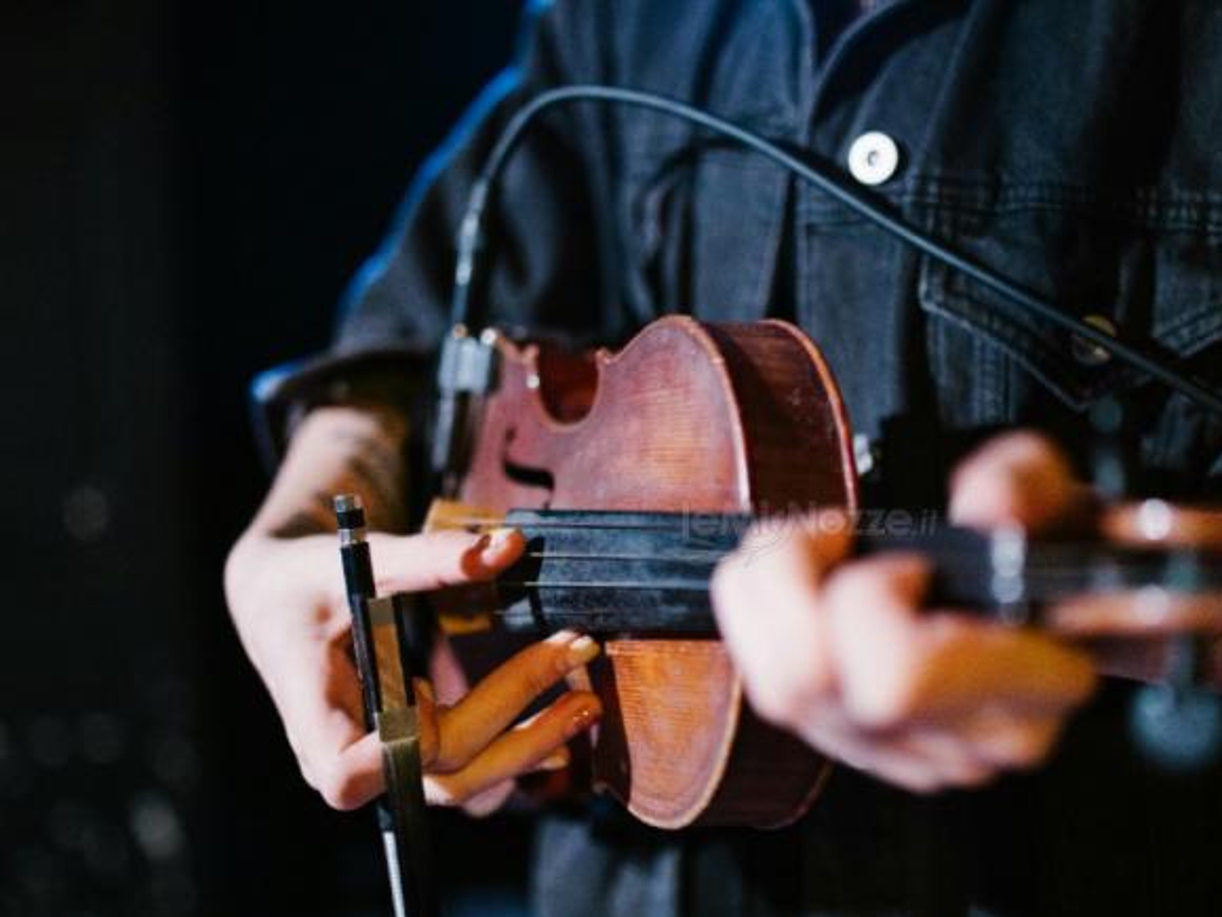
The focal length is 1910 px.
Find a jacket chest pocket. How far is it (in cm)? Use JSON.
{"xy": [1081, 277], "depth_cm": 90.4}
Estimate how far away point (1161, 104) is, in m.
0.913
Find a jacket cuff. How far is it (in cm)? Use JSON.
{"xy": [333, 388], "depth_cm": 110.6}
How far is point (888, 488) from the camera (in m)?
0.892
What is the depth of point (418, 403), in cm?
112.6
